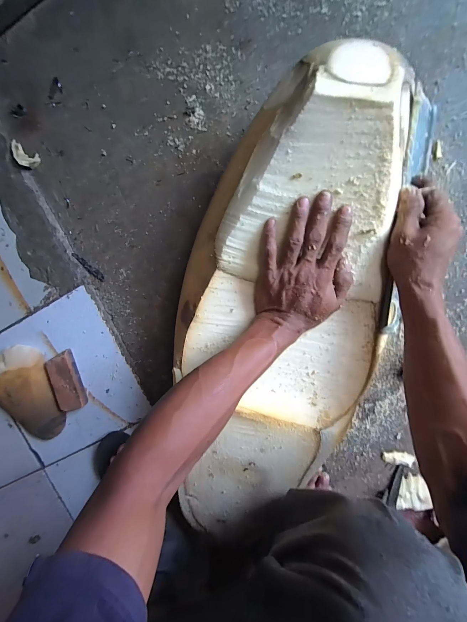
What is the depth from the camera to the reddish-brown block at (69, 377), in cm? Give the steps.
Edge pixels: (56, 355), (76, 410)
Actual size across the line of sight ≈ 11.9 cm
Size in pixels = √((76 - 56)² + (410 - 355)²) = 59 px
Focal length ≈ 280 px
Distance = focal length · actual size / size in pixels = 280 · 11.9 / 59 = 56.5 cm
